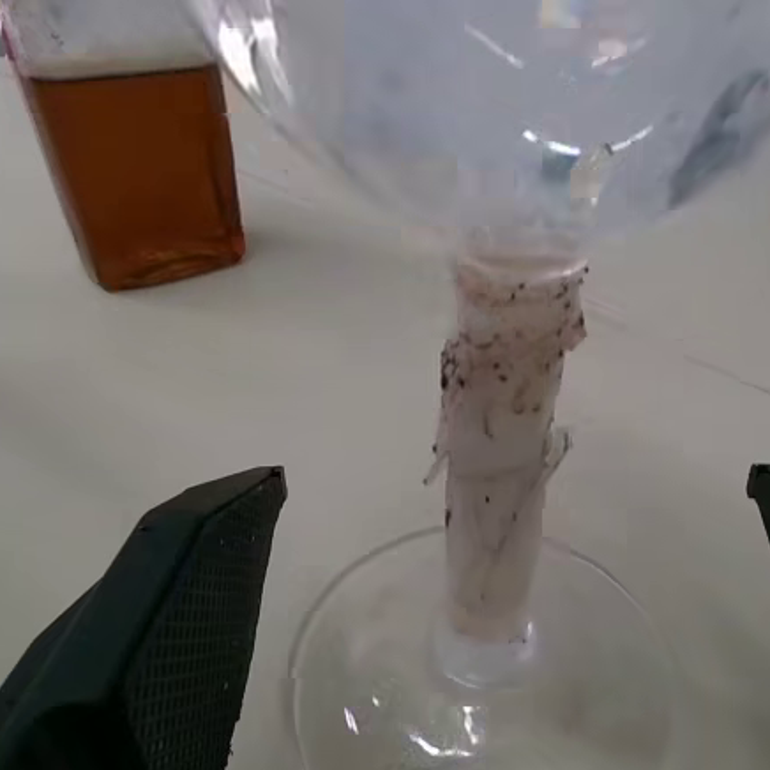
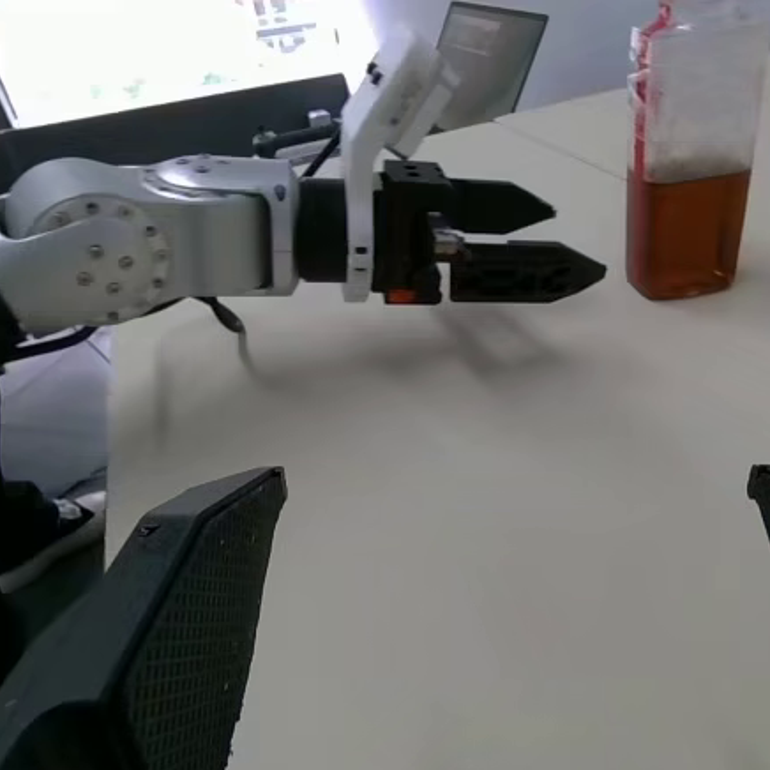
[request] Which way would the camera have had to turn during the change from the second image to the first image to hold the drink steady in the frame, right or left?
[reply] left
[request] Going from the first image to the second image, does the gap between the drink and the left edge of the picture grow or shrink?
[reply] grow
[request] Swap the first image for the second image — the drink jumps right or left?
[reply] right
